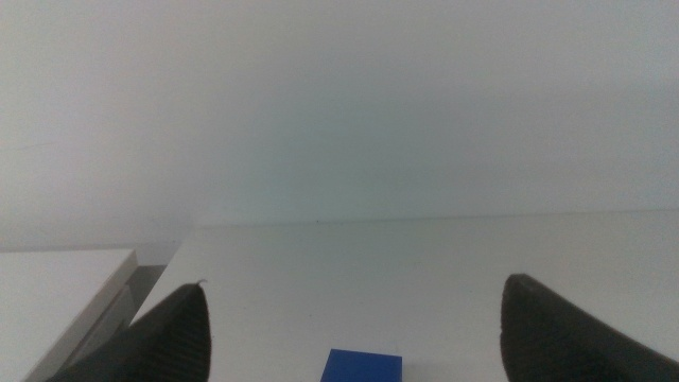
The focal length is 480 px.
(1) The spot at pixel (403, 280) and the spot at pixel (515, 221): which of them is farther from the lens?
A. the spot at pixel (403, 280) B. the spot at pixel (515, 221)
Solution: B
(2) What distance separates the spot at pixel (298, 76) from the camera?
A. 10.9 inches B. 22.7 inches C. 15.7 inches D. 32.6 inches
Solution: B
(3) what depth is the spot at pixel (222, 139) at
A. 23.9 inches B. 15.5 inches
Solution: A
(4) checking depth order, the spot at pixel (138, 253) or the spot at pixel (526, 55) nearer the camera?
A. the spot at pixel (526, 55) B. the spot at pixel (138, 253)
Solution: A
